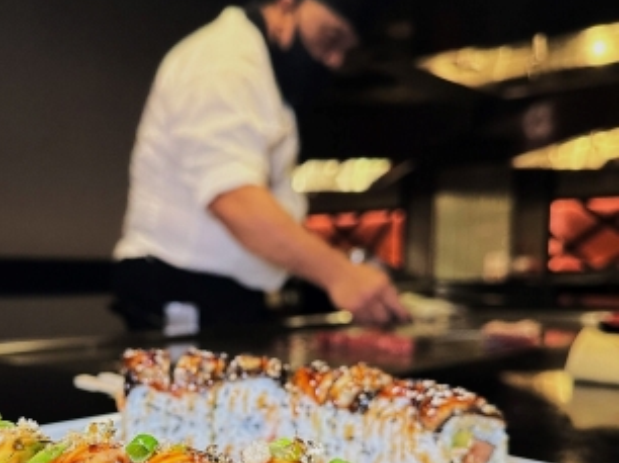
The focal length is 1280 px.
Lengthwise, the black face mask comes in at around 0.22m.
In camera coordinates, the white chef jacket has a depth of 2.17m.
